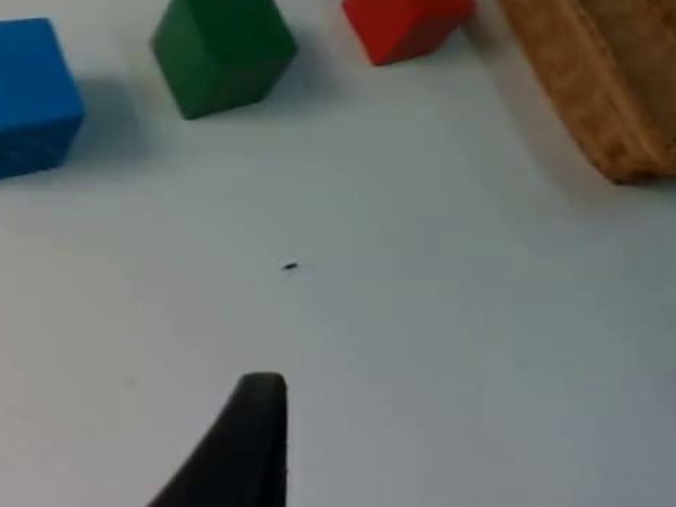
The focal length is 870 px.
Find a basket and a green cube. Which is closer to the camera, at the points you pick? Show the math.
Basket: at (644, 27), depth ≈ 66.6 cm
Green cube: at (225, 44), depth ≈ 42.9 cm
Depths: 42.9 < 66.6
Closer: green cube
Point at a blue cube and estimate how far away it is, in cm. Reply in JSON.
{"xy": [3, 101], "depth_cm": 36.6}
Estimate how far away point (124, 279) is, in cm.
40.3
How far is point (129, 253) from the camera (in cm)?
41.0
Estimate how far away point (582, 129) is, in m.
0.569
